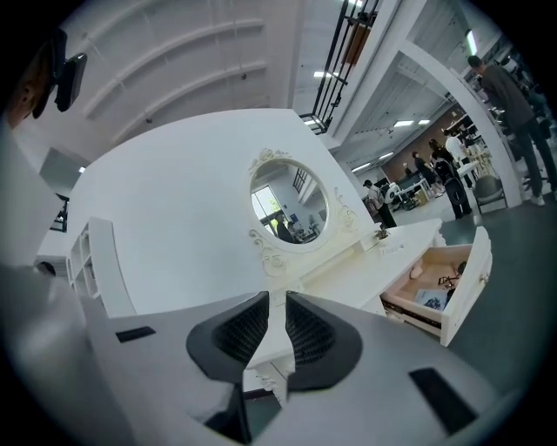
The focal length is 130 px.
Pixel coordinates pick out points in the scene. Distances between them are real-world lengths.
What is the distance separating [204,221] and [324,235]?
0.754 metres

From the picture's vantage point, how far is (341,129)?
2.536 metres

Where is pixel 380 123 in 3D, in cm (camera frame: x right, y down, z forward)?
(300.3, -300.4, 269.6)

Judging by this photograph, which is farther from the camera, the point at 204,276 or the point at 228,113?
the point at 228,113

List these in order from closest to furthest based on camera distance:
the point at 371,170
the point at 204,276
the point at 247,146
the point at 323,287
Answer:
the point at 323,287, the point at 204,276, the point at 247,146, the point at 371,170

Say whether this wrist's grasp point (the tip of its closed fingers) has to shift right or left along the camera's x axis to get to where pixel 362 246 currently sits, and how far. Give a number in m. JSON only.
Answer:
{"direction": "right", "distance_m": 0.468}

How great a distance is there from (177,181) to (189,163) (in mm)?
165

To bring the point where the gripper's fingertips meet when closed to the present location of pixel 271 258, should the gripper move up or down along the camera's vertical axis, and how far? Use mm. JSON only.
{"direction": "down", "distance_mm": 137}

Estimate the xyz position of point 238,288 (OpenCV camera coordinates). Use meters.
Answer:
(-0.247, 0.385, 0.729)

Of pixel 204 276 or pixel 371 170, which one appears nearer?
pixel 204 276

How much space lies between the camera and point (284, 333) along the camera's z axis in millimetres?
367

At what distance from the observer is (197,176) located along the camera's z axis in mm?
820

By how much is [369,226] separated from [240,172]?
0.961 meters

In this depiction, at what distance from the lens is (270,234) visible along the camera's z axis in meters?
0.745

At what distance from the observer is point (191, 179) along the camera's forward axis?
814mm

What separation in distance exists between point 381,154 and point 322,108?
407.3 cm

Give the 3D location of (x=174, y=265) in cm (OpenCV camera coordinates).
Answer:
(-69.2, 26.7, 71.5)

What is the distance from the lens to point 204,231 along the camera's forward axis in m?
0.767

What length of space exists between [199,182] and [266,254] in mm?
678

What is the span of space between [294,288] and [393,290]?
0.419 m

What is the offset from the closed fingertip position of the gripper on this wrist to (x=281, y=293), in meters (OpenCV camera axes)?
(0.019, 0.277, 0.479)

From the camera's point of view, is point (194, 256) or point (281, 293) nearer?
point (281, 293)

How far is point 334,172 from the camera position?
0.850m

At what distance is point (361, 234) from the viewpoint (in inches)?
26.29

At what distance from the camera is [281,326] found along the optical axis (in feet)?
1.366

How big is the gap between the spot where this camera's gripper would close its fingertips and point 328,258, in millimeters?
620

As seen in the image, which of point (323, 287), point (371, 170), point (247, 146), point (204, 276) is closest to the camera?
point (323, 287)
